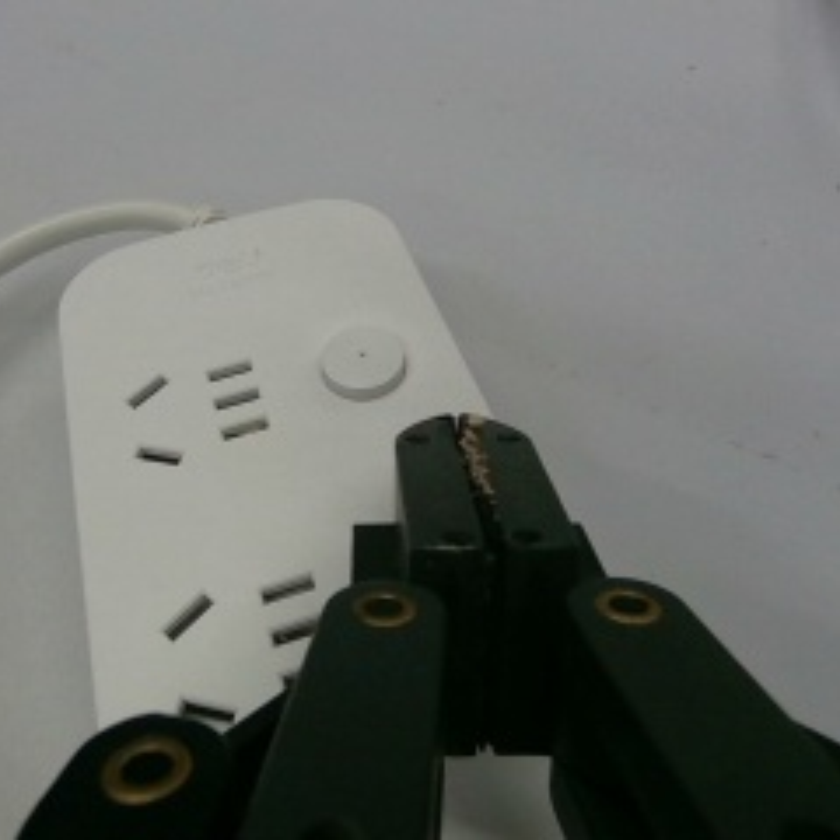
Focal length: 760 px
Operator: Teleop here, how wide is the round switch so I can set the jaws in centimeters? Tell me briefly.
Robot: 1.4 cm wide.
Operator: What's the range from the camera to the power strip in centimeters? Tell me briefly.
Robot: Approximately 12.2 cm.
